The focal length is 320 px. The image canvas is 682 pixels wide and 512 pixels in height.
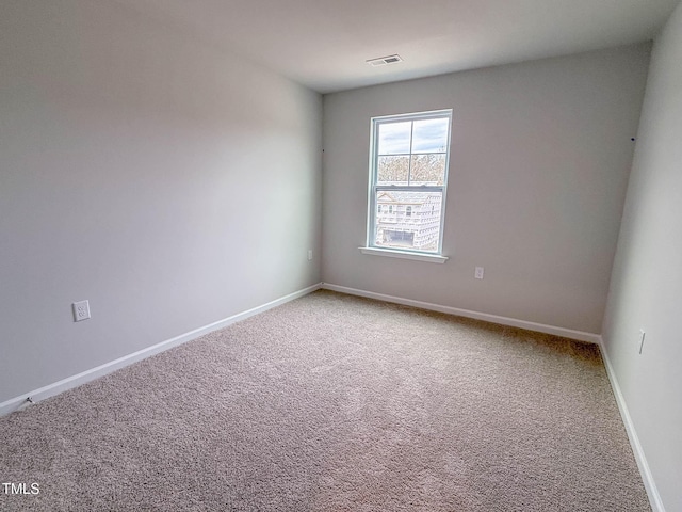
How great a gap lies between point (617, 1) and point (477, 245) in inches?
74.4

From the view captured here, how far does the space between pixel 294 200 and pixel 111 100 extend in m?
1.85

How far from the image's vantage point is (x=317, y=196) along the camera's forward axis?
3.92m

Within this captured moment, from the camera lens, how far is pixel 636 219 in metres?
2.14

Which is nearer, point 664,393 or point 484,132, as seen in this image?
point 664,393

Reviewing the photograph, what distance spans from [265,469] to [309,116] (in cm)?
333

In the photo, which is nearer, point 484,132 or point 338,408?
point 338,408

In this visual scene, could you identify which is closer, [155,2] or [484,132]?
[155,2]

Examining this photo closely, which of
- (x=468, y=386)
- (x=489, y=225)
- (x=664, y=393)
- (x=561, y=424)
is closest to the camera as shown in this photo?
(x=664, y=393)

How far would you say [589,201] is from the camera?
8.57 ft

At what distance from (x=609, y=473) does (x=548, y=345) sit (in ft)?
4.48

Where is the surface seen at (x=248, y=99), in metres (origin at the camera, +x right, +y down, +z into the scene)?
(-0.82, -1.39, 2.89)

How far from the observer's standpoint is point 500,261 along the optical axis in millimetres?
3061

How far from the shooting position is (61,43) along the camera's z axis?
180 cm

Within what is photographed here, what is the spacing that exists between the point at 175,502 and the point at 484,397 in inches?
66.6

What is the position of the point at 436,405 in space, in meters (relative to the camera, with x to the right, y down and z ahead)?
(0.56, 0.88, 1.90)

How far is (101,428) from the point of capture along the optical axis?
1.67 metres

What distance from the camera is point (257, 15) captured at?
2066 mm

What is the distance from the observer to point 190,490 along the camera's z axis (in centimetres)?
133

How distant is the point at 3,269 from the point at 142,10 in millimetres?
1737

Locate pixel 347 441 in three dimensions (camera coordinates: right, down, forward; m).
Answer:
(0.03, 0.92, 1.61)

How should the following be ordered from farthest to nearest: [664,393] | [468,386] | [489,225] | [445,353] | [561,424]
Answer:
[489,225] → [445,353] → [468,386] → [561,424] → [664,393]

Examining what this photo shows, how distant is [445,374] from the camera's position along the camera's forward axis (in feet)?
7.32
